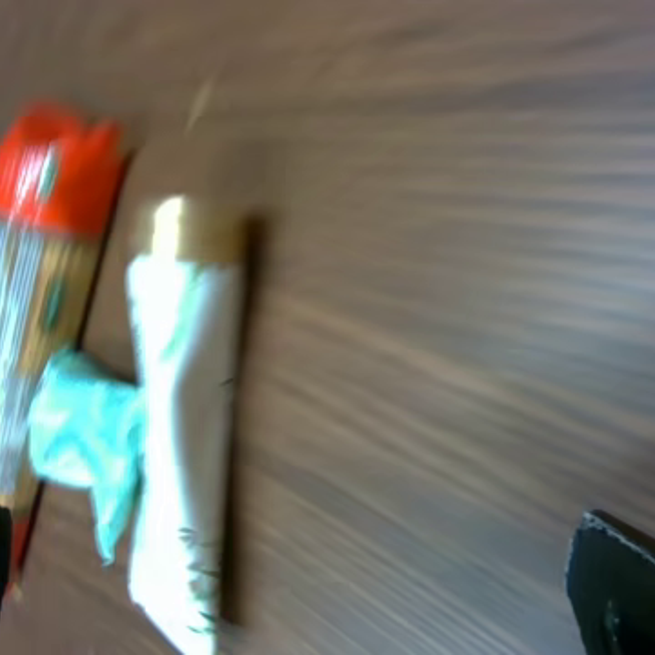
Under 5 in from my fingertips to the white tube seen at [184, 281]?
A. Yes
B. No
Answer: B. No
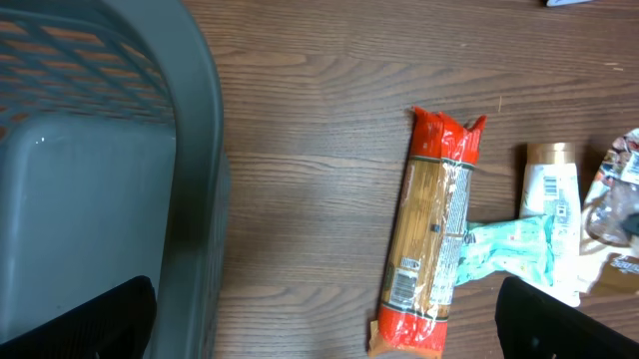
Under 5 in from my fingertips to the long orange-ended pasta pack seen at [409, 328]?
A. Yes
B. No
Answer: B. No
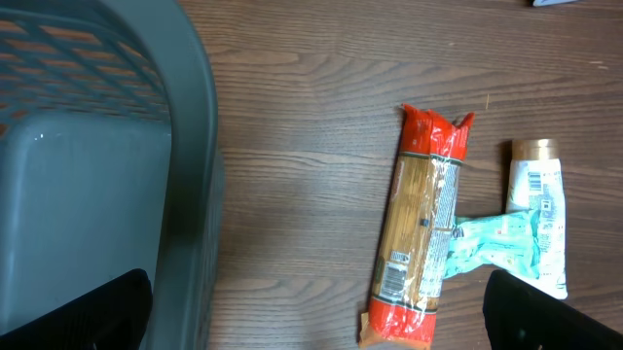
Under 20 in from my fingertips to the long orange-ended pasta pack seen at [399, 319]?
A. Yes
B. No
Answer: A. Yes
